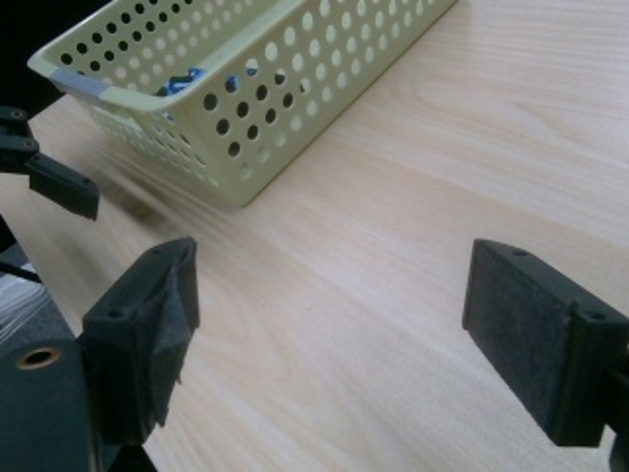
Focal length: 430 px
Check if the surface at x=79, y=246 is closer to camera than the surface at x=543, y=209.
a) Yes
b) No
b)

How much distance lies between the surface at x=563, y=97 and the surface at x=144, y=187, point to point?
a) 0.542m
b) 0.270m
b)

Distance from camera to the surface at x=144, y=187 minus distance to the surface at x=252, y=311: what is it?
a) 0.049m
b) 0.094m
b)

How far apart are the surface at x=225, y=225 and the surface at x=282, y=406 in real space, point to point?
a) 0.245m
b) 0.117m
c) 0.512m
b)

How much distance lies between the surface at x=543, y=209 and the surface at x=252, y=311, point to point?
a) 1.393m
b) 0.652m
c) 0.143m
d) 0.305m
c)

I want to know how far the surface at x=225, y=225 is from the camera.
a) 0.387m
b) 0.902m
c) 0.254m
d) 0.591m
c)

How far off is the surface at x=282, y=406 from whoever took this picture?
a) 0.175m
b) 0.305m
a)

Estimate how far from the lens the surface at x=563, y=97 is.
a) 0.239m
b) 0.121m
a)

